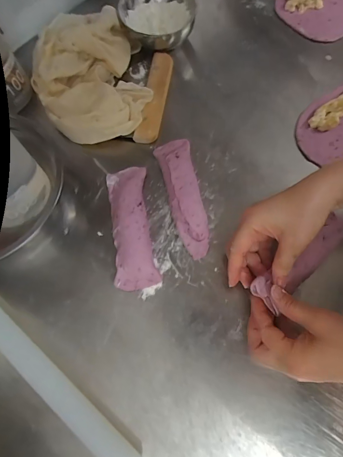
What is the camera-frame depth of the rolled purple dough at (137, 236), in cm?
37.4
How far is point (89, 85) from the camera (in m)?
0.387
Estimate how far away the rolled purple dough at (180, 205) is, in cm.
39.3
